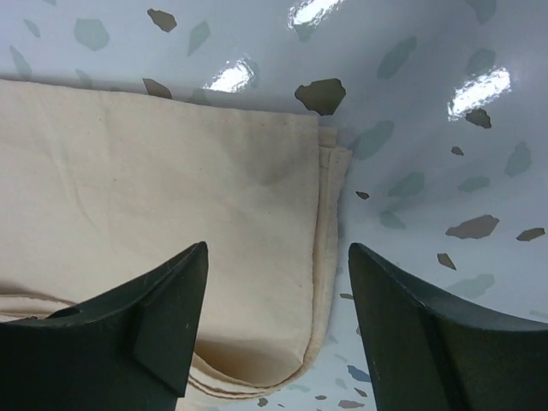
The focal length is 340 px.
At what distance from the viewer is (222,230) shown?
0.630 feet

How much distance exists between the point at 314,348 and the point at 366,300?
0.119 metres

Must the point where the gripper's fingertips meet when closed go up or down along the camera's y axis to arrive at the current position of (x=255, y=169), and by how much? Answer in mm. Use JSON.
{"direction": "up", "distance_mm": 38}

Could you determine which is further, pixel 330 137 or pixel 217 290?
pixel 217 290

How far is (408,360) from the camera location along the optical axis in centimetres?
8.1

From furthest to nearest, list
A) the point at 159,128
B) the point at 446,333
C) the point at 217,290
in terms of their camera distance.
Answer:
the point at 217,290, the point at 159,128, the point at 446,333

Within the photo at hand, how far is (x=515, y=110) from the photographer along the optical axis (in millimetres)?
121

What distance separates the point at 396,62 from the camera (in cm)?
12.3

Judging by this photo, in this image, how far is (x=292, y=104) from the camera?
14.2 cm

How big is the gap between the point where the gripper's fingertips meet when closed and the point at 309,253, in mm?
39

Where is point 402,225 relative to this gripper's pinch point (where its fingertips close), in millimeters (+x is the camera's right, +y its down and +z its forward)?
(59, -11, 10)

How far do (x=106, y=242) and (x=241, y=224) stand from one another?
105mm

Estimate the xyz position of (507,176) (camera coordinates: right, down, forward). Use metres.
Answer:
(0.091, -0.014, 0.134)

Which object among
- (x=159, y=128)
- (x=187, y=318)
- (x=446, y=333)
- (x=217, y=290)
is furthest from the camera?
(x=217, y=290)

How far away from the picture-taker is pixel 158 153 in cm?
17.4

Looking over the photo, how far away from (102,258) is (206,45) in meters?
0.171

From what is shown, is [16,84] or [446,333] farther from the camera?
[16,84]

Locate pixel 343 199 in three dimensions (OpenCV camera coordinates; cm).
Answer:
(3.0, -0.6, 16.0)

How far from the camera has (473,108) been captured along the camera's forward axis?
0.406 feet

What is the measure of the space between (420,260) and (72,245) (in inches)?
9.07

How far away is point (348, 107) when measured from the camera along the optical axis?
0.136 m

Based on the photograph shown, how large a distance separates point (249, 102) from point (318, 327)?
5.59 inches

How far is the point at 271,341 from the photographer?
23.7 centimetres

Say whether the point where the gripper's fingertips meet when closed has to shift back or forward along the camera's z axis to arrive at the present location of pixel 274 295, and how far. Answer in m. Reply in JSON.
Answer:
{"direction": "forward", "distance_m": 0.060}

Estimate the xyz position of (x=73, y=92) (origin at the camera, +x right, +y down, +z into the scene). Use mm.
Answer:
(-104, -60, 167)

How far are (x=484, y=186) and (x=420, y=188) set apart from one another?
0.025m

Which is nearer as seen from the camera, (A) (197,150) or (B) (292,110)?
(B) (292,110)
